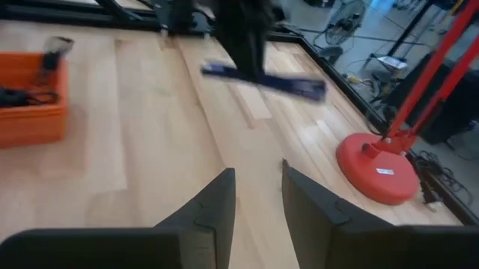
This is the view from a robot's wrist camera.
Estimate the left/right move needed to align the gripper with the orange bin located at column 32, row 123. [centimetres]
left 25.1 cm
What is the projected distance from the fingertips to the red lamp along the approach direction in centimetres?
28.5 cm
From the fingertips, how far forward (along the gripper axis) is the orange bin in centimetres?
17.3 cm
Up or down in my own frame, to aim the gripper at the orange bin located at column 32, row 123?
down
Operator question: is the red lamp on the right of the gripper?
yes
